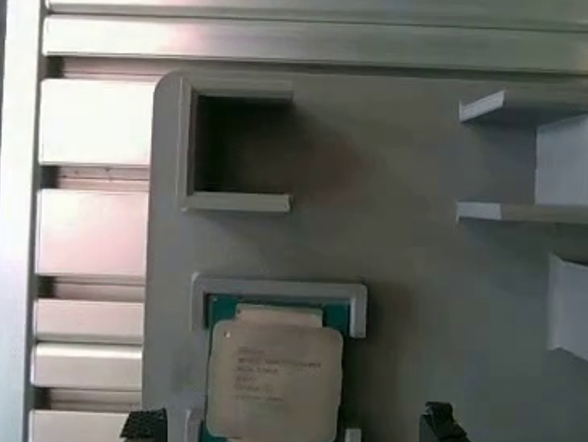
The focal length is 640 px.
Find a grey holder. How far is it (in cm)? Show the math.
Location: (564, 133)
Edges: (532, 220), (537, 92)
Span in pixels = sqrt((537 - 532)^2 + (220 - 92)^2) = 128 px
Actual span ≈ 3.7 cm
Distance = focal length * actual span / span in pixels = 640 * 3.7 / 128 = 18.5 cm
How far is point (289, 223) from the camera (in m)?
0.223
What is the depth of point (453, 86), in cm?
22.4
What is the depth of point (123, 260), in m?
0.230
